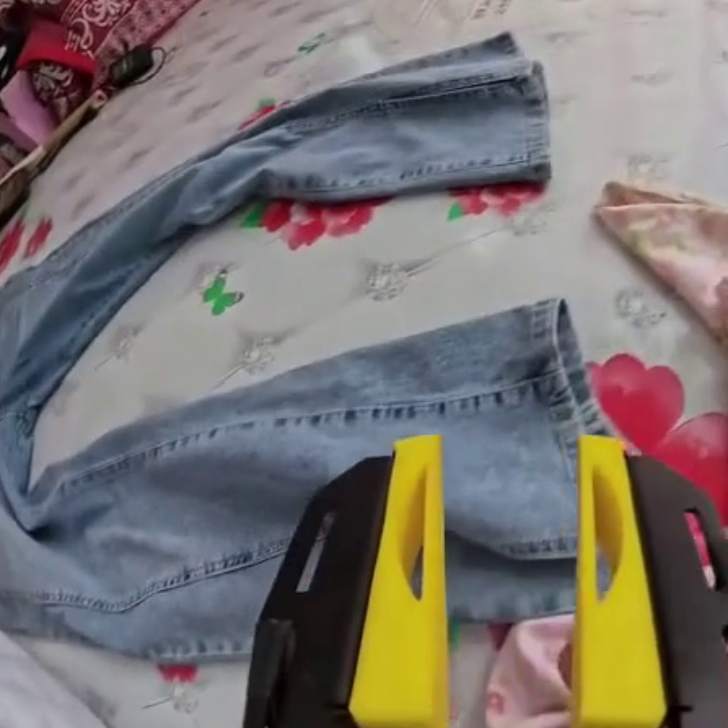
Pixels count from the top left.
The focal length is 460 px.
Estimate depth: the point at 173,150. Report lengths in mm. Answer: 908 millimetres
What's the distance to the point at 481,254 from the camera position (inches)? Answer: 19.3 inches
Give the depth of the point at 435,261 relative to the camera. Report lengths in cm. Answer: 51.3 centimetres
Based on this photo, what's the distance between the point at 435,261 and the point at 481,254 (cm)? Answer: 5.2 centimetres
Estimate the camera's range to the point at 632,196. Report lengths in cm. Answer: 42.3 centimetres
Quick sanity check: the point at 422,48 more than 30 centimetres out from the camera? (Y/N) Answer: Y
